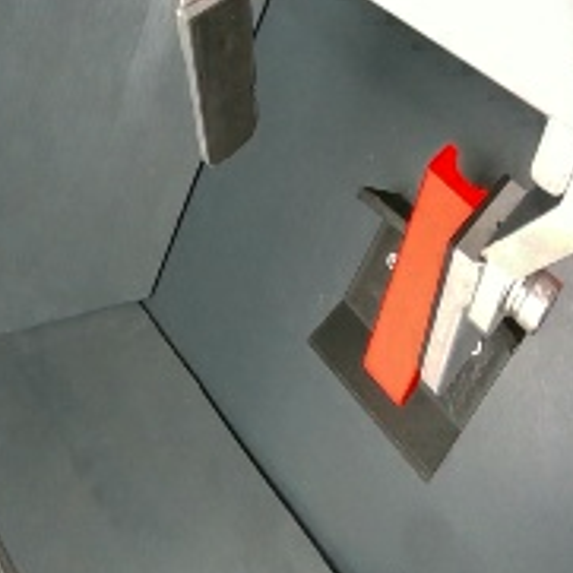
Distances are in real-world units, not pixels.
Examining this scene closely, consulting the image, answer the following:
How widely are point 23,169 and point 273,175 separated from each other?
0.23 m

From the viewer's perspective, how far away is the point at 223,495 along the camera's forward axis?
0.45 metres

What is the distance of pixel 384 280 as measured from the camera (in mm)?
382

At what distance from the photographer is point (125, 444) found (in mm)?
466

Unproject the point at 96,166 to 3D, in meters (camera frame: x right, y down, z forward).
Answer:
(-0.174, -0.082, 0.463)

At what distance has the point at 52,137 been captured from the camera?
0.45 metres

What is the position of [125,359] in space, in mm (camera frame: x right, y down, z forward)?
(-163, 56, 501)

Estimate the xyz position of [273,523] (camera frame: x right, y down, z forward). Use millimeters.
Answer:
(-11, 159, 433)

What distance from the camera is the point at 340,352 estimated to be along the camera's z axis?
1.248 ft

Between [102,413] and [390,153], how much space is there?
32.4 cm

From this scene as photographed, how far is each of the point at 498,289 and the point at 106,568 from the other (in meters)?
0.42

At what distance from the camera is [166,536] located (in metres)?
0.43

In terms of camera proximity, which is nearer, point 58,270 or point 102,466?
point 102,466

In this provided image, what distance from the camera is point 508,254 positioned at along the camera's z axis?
10.8 cm

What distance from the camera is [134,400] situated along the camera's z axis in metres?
0.48

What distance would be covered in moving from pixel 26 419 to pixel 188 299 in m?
0.18

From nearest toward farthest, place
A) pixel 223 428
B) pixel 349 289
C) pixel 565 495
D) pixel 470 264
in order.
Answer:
1. pixel 470 264
2. pixel 565 495
3. pixel 349 289
4. pixel 223 428

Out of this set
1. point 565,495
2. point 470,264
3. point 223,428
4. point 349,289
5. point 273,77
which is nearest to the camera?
point 470,264

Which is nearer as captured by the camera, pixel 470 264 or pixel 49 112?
pixel 470 264

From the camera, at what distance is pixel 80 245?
19.24 inches

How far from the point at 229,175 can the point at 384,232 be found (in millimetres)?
159

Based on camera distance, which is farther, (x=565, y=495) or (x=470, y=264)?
(x=565, y=495)

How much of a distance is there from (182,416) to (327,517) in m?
0.16
